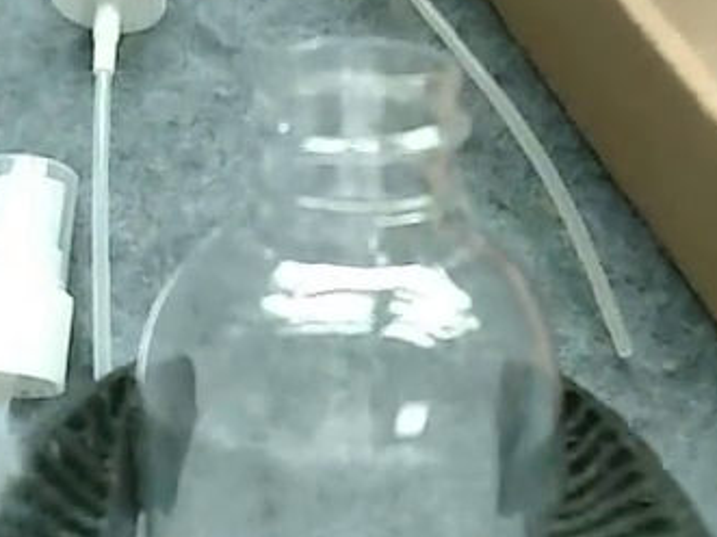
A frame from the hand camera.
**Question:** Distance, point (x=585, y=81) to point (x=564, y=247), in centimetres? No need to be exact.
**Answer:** 3 centimetres

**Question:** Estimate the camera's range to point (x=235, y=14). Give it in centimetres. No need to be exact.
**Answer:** 21 centimetres

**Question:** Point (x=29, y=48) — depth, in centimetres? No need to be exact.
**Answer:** 20 centimetres

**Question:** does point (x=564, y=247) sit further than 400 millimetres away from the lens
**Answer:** no

